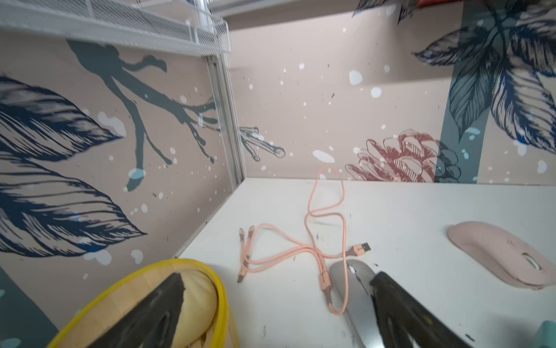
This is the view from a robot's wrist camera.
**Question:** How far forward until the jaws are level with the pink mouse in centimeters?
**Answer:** 11.1

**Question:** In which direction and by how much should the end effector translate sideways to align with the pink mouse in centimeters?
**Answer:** right 29.3

